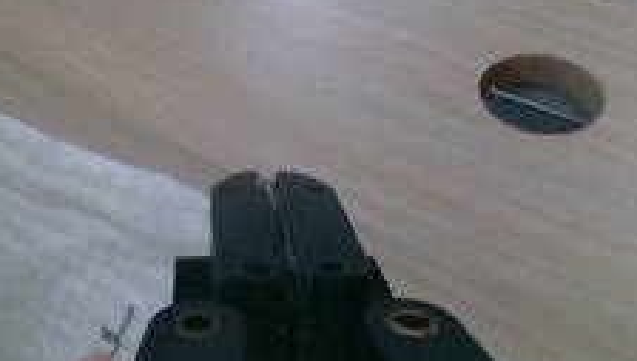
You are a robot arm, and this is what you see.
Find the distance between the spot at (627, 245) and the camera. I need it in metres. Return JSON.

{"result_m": 0.233}

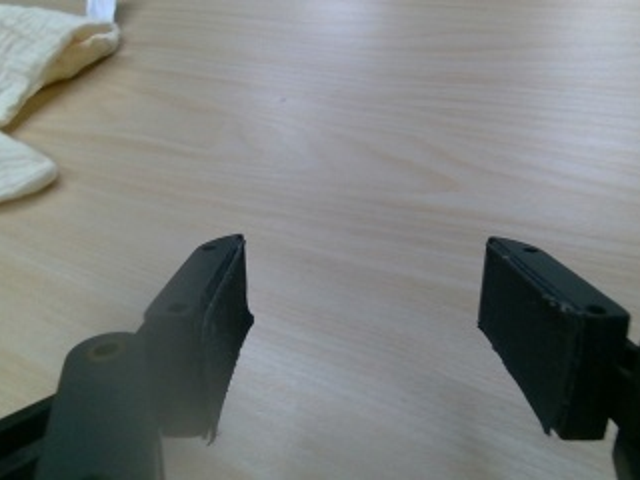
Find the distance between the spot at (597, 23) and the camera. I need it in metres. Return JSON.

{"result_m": 0.256}

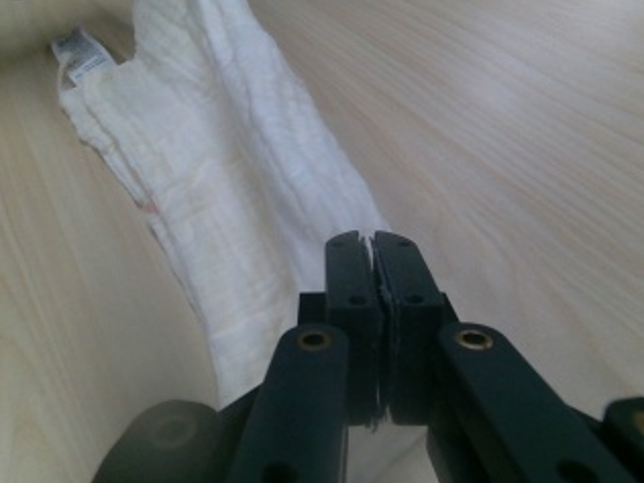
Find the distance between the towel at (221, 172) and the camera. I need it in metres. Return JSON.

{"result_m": 0.215}

